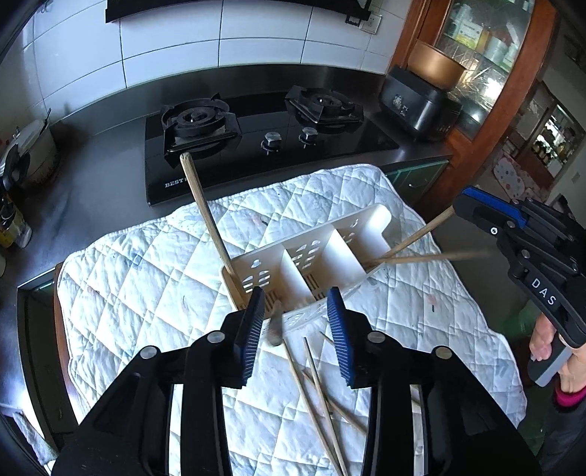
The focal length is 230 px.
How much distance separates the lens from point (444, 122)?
2.170 ft

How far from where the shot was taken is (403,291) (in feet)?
1.167

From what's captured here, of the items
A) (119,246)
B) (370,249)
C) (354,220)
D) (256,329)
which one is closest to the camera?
(256,329)

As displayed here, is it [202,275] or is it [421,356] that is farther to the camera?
[202,275]

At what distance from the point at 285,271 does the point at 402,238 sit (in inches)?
11.59

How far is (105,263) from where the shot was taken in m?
0.290

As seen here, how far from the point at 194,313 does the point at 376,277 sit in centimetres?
28.8

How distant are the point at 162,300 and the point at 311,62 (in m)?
0.954

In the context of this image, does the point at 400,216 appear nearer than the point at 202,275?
No

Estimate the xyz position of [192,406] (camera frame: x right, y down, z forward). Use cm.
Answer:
(-2.8, 4.7, 4.7)

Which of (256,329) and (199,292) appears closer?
(256,329)

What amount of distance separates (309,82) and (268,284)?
877 mm

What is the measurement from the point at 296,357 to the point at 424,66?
93.9 cm

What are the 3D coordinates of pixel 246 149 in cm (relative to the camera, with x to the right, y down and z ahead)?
(-11.5, -21.6, 52.6)

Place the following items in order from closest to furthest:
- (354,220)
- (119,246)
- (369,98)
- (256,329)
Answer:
(256,329), (354,220), (119,246), (369,98)

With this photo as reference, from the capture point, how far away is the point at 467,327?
0.328 metres

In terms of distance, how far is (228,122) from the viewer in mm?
525

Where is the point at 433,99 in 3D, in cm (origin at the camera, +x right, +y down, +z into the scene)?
(48.6, -47.8, 57.9)

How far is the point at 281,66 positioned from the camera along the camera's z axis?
681mm

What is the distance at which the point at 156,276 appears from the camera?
303 mm

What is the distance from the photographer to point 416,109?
64.7 centimetres

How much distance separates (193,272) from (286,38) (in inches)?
32.92

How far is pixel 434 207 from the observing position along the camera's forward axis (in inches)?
39.84
